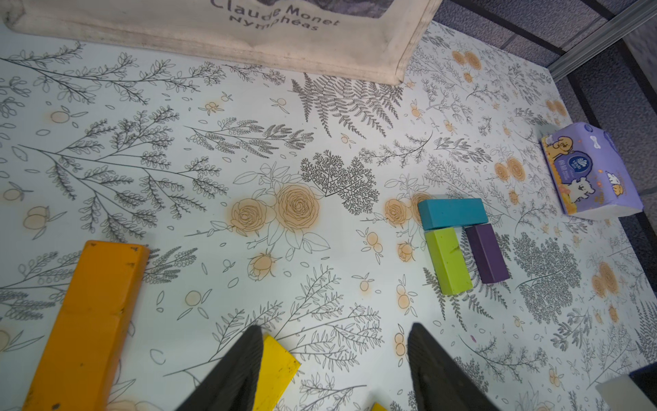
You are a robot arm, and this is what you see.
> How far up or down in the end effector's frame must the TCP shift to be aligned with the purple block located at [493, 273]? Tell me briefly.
Move 8.7 cm down.
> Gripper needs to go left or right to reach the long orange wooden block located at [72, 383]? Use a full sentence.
To bring the tool in line with the long orange wooden block located at [72, 383], nudge it left.
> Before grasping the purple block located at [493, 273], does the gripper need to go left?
No
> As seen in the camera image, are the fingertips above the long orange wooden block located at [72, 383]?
Yes.
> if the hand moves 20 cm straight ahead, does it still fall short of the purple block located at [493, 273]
No
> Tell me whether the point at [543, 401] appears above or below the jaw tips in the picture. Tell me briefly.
The point at [543, 401] appears below the jaw tips in the picture.
